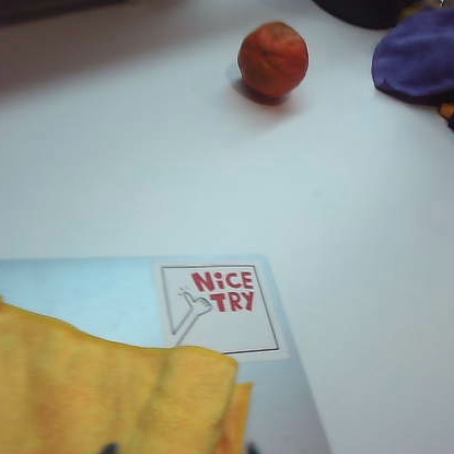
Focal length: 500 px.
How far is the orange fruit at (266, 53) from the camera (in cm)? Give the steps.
Physical size ≈ 7.6 cm
Edge pixels: (248, 35), (298, 85)
Apparent size = √((298 - 248)² + (85 - 35)²) = 71 px
Distance = focal length · physical size / apparent size = 500 · 7.6 / 71 = 53.5 cm
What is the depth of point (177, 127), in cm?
50.9
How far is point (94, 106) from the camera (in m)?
0.495
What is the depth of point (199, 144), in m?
0.503
